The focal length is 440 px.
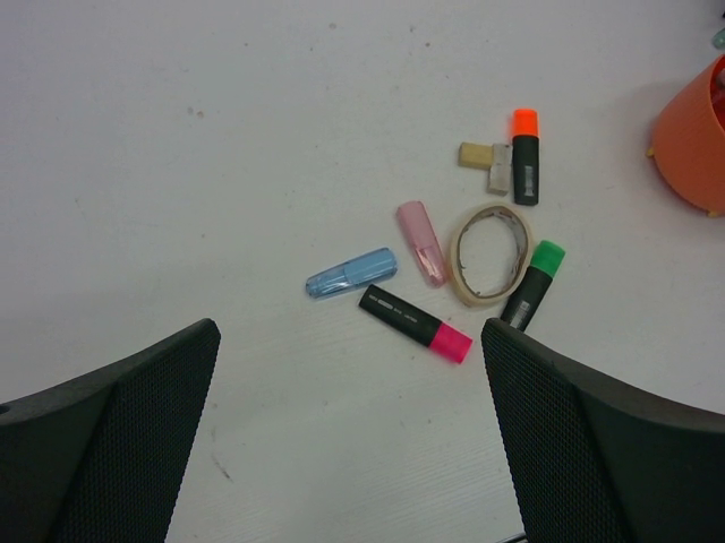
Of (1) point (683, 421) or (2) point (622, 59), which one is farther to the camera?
(2) point (622, 59)

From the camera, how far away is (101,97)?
0.44 m

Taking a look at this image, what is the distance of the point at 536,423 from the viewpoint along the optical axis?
10.2 centimetres

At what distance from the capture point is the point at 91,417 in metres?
0.08

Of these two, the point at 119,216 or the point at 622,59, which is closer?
the point at 119,216

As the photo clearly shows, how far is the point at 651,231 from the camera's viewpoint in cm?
45.2

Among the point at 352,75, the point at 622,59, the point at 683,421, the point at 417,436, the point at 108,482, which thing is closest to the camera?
the point at 683,421

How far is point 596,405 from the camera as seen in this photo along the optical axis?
0.252 ft

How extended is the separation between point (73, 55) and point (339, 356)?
1.361 ft

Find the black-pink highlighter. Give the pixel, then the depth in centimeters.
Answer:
(416, 324), 38.8 centimeters

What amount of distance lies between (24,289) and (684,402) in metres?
0.61

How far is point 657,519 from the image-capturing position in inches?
2.47

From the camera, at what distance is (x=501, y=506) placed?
0.37 m

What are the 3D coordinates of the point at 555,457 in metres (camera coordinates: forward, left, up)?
(0.092, -0.039, -0.038)

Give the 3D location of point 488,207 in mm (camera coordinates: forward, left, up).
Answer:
(425, -115, 65)

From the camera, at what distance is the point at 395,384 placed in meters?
0.39

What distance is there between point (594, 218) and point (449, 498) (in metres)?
0.31

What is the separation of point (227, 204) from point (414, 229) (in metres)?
0.18
